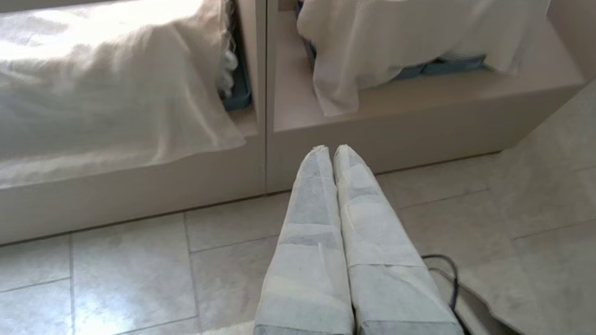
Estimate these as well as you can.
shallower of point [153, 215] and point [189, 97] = Point [189, 97].
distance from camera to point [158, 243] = 46.6in.
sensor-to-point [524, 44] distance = 36.6in.
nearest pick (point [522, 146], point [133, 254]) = Point [133, 254].
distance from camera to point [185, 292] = 44.8in.
